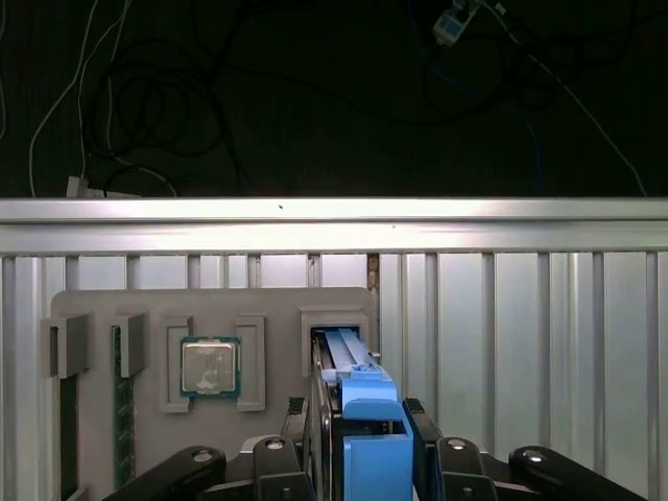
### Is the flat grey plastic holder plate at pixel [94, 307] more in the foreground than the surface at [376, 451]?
No.

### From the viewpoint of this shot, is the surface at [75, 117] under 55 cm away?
No.

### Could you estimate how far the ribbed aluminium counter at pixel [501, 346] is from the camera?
Approximately 28.4 cm.

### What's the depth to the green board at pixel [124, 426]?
It's 24.8 cm away.

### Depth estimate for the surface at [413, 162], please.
Its depth is about 112.2 cm.

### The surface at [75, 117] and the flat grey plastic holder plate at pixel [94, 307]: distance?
I'd say 106.8 cm.

